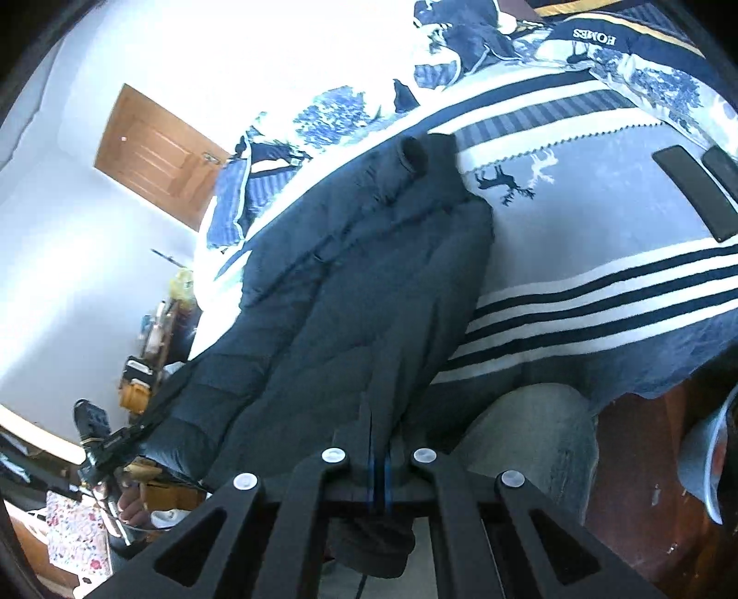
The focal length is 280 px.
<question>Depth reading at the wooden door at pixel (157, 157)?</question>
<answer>1.619 m</answer>
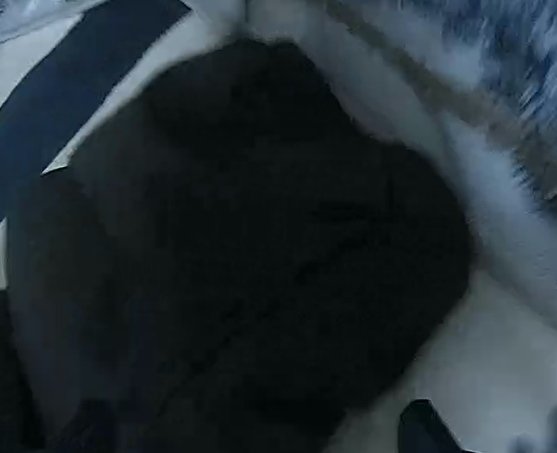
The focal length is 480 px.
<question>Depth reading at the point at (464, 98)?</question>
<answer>0.127 m</answer>
